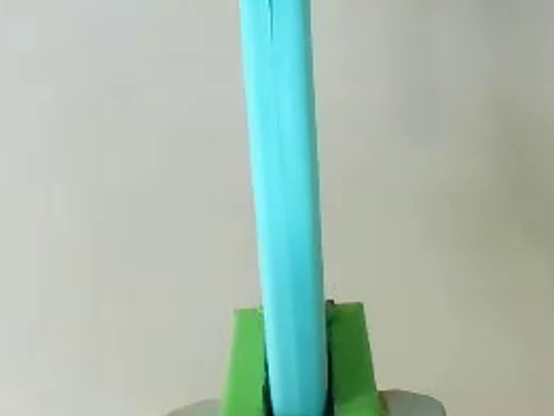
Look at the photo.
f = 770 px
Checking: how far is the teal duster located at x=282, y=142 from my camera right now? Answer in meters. 0.12
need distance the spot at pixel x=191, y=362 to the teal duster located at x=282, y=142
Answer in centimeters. 23
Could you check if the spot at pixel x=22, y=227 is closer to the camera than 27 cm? Nope.
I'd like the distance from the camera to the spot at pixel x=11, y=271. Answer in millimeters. 395
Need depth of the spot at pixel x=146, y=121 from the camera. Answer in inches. 12
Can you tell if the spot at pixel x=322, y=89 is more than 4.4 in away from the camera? Yep.
